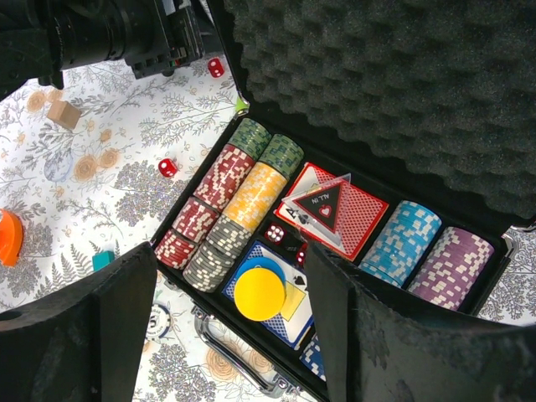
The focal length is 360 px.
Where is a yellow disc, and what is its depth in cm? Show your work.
Position in the image: (259, 291)
Endpoints: (260, 267), (260, 320)
Span in the image = 320 - 267 = 53 px
True span ~ 4.9 cm
Depth = focal length * true span / span in the image = 360 * 4.9 / 53 = 33.3 cm
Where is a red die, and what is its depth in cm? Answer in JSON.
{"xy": [217, 73], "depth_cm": 48.1}
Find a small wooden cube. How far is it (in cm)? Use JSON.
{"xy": [64, 115], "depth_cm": 53.3}
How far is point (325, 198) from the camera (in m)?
0.353
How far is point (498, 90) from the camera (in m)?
0.209
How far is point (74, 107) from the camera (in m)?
0.547
